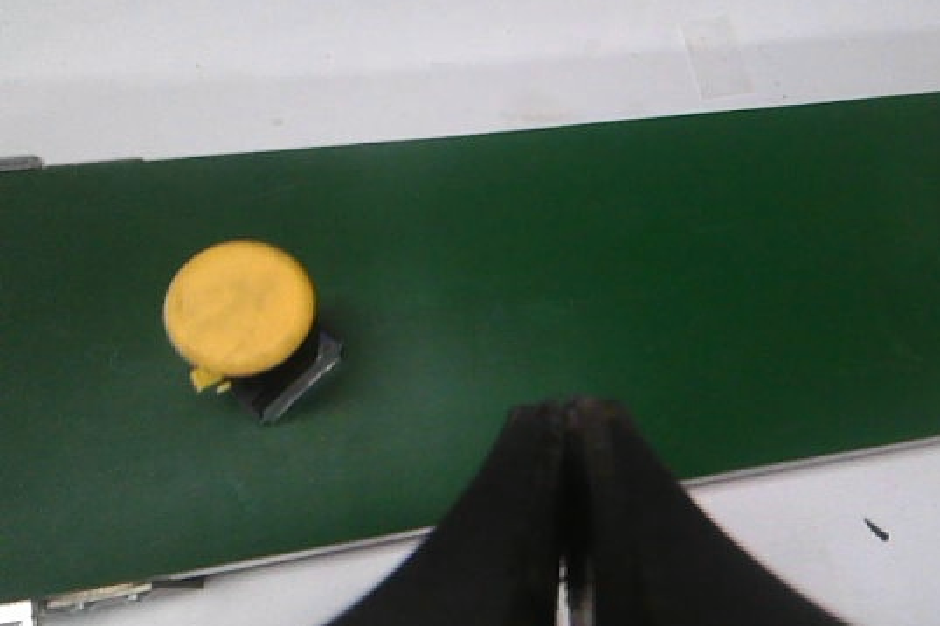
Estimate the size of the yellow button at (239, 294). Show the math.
Physical size ≈ 3.8 cm
Endpoints: (239, 242), (239, 375)
Size in pixels = 375 − 242 = 133 px
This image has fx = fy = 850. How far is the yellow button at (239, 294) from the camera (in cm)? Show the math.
Depth = focal length × physical size ÷ size in pixels = 850 × 3.8 ÷ 133 = 24.3 cm
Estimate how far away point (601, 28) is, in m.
0.45
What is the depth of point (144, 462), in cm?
28.1
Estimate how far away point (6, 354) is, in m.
0.29
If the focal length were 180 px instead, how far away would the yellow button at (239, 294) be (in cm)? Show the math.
Depth = focal length × physical size ÷ size in pixels = 180 × 3.8 ÷ 133 = 5.1 cm
